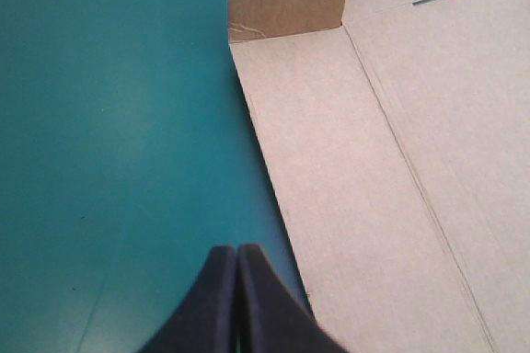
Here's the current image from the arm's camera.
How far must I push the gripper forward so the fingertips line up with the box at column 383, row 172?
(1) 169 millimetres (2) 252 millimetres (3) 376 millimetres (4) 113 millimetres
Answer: 1
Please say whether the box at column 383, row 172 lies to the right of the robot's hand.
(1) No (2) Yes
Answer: 2
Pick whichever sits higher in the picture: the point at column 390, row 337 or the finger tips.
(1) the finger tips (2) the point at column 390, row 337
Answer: 1
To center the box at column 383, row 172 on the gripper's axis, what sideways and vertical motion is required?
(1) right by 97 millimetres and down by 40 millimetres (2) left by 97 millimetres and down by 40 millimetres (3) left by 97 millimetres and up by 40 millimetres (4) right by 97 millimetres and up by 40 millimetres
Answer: 1
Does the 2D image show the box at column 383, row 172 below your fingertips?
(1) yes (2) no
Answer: 2
